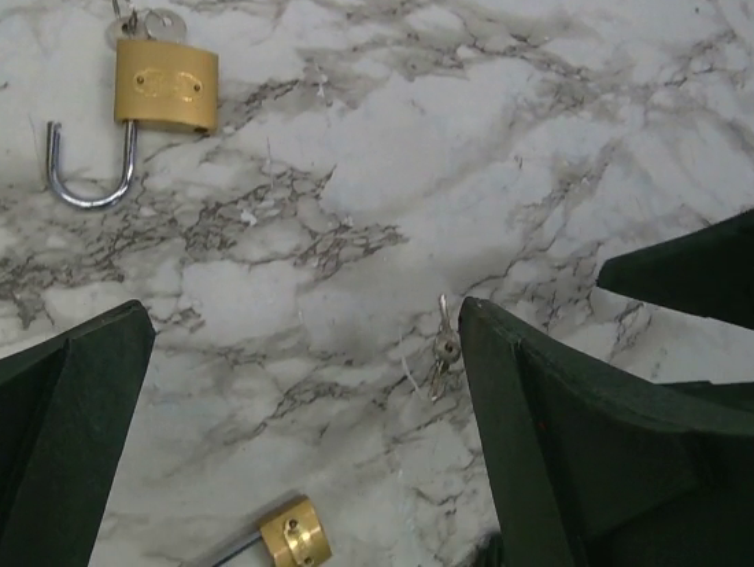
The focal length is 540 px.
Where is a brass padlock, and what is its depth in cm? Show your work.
Position in the image: (165, 80)
Edges: (115, 82), (217, 89)
Apparent size = sqrt((217 - 115)^2 + (89 - 82)^2) = 102 px
Actual size: about 4.6 cm
Depth = focal length * actual size / apparent size = 540 * 4.6 / 102 = 24.4 cm
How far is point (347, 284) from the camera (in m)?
0.287
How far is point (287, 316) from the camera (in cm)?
27.1
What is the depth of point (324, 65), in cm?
30.9
